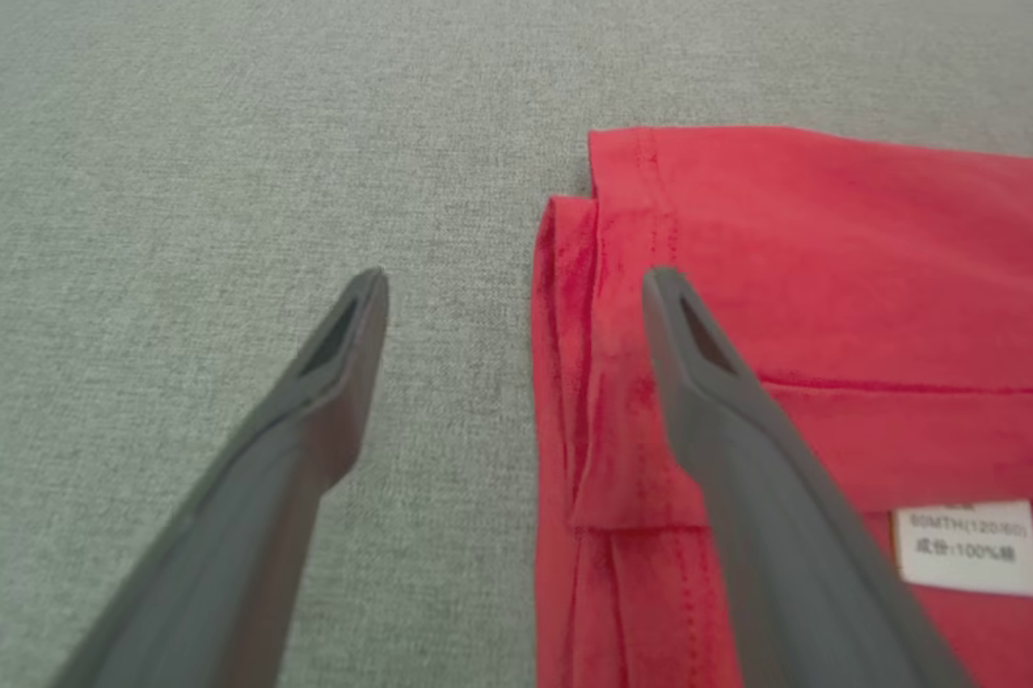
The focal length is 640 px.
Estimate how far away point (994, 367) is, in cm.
13.8
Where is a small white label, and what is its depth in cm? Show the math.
Location: (964, 543)
Opposite edges: (964, 505), (969, 590)
Apparent span = sqrt((969 - 964)^2 + (590 - 505)^2) = 85 px
Actual span: about 1.6 cm
Depth = focal length * actual span / apparent span = 640 * 1.6 / 85 = 12.0 cm
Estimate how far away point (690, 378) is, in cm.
8.7
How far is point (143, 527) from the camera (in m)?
0.13
